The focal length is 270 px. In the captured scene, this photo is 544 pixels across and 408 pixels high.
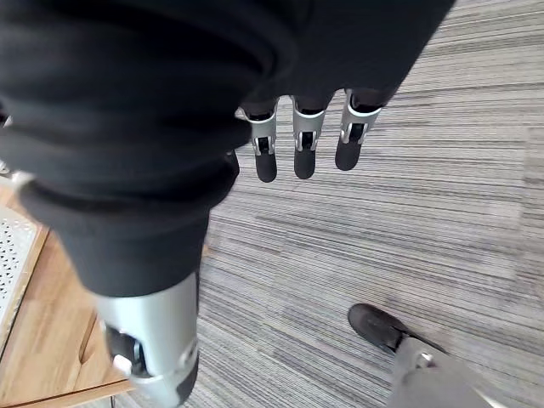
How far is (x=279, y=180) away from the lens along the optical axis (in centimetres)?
71.5

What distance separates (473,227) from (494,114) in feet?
0.734

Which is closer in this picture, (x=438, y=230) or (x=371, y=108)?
(x=371, y=108)

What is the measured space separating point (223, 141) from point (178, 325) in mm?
46

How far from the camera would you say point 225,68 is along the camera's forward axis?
4.8 cm

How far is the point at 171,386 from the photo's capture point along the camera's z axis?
7.0cm

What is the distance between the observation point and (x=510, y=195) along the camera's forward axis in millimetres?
464

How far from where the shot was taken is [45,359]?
1.530 feet

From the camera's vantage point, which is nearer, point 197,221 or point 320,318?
point 197,221

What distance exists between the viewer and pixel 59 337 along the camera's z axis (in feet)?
1.573

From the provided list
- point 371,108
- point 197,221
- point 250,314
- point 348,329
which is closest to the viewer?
point 197,221

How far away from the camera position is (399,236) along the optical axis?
534mm

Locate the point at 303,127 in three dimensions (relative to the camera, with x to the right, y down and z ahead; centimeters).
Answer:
(2.5, -5.1, 15.1)

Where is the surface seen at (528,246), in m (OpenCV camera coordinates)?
(0.439, 0.047, 0.436)

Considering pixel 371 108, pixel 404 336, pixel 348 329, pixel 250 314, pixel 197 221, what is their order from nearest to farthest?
pixel 197 221 → pixel 371 108 → pixel 404 336 → pixel 348 329 → pixel 250 314

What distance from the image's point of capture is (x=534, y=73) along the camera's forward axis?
48.8 cm

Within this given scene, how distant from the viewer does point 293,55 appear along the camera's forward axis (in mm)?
58

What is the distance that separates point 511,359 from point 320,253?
0.346 meters

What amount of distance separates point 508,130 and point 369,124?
536 millimetres

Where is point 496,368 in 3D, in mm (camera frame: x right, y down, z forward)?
(371, 236, 416)

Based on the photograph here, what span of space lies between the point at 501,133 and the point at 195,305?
2.136 ft

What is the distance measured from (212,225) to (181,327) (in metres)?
0.739
